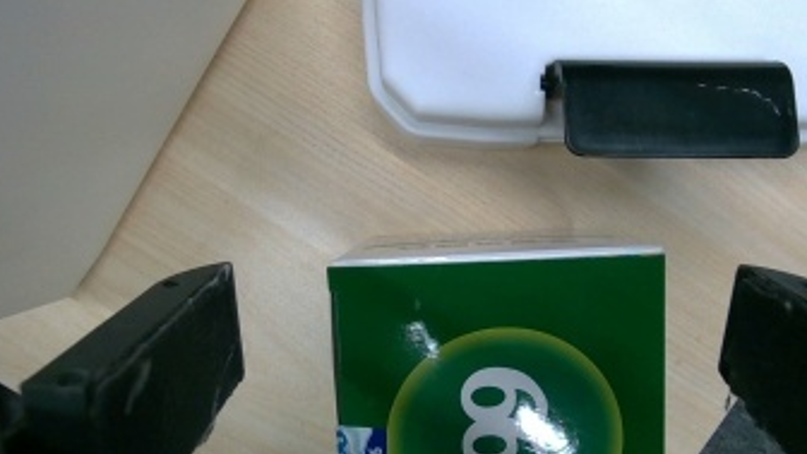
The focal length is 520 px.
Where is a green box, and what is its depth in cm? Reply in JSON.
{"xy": [498, 387], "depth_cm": 11.9}
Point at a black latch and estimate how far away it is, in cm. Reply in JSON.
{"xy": [668, 106], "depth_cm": 14.7}
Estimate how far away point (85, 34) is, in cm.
12.8
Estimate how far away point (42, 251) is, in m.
0.16
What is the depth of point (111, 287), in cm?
19.6
